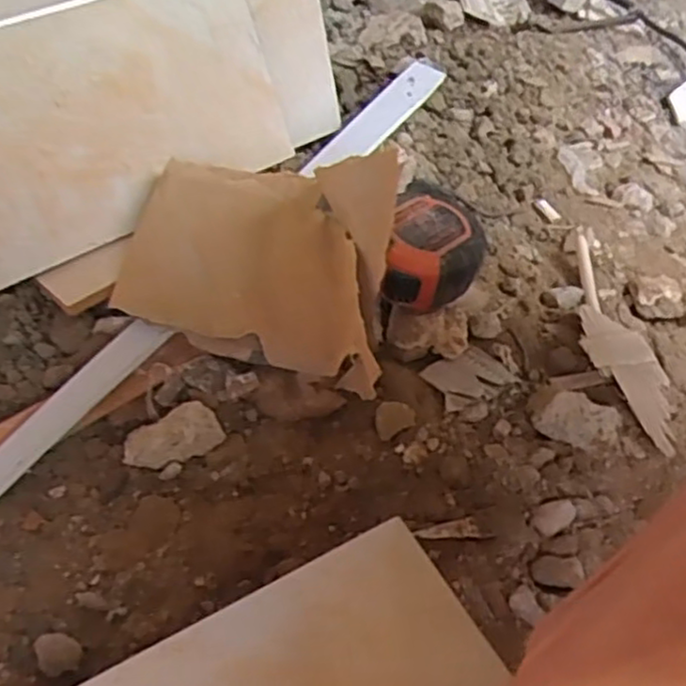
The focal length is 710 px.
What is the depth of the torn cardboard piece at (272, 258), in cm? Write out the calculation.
Edges: (118, 272), (384, 272)
Physical size ≈ 16.5 cm
Size in the image = 384 - 118 = 266 px
Distance = focal length · physical size / size in the image = 710 · 16.5 / 266 = 44.0 cm
